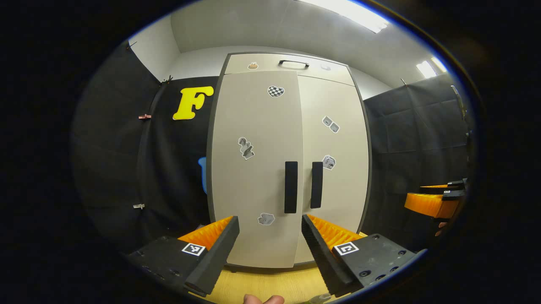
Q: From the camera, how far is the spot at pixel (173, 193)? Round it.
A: ~75 centimetres.
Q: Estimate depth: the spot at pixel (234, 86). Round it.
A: ~38 centimetres.
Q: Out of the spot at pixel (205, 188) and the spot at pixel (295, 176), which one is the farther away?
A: The spot at pixel (205, 188).
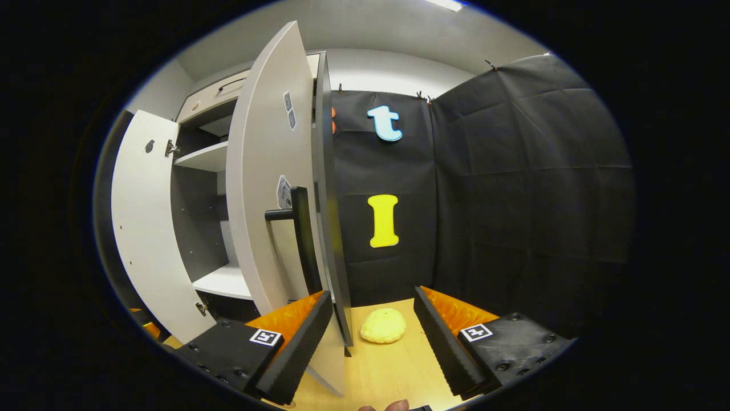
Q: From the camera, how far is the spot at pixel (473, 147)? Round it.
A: ~76 centimetres.
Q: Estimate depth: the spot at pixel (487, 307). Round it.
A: ~64 centimetres.
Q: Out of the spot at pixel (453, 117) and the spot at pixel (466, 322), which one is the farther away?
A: The spot at pixel (453, 117).
